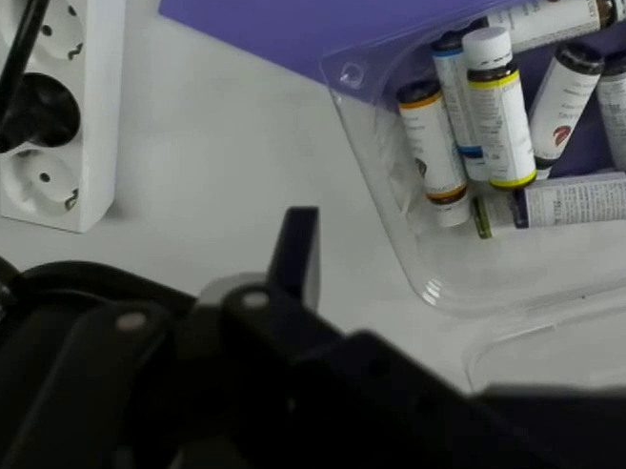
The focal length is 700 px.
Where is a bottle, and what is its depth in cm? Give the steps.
Location: (501, 125)
Edges: (481, 29), (513, 188)
Span in pixels = √((513 − 481)² + (188 − 29)²) = 162 px
True span ≈ 7.9 cm
Distance from the camera = focal length × true span ÷ span in pixels = 700 × 7.9 ÷ 162 = 34.1 cm
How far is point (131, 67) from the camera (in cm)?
37.6
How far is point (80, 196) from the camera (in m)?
0.36
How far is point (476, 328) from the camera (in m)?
0.43
